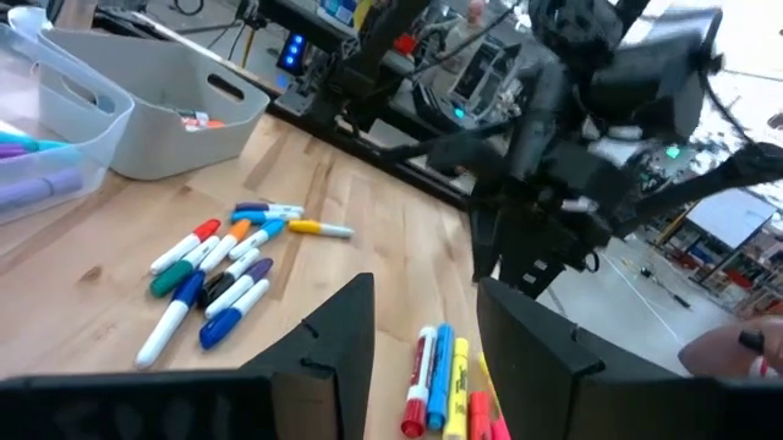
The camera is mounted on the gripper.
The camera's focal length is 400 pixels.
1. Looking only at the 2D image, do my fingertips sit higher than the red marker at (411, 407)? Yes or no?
yes
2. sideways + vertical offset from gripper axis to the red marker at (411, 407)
right 0.2 cm and down 18.6 cm
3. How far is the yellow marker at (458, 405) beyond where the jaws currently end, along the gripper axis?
15.9 cm
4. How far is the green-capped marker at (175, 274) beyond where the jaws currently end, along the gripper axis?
17.0 cm
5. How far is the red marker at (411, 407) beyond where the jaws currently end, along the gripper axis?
14.5 cm
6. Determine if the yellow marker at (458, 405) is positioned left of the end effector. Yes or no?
no
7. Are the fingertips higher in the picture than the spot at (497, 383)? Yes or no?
yes
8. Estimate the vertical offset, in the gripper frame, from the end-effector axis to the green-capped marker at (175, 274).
down 8.3 cm
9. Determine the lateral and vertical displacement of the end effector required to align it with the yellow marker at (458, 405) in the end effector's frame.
right 4.1 cm and down 19.7 cm
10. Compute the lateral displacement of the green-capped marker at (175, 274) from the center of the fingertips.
left 17.7 cm
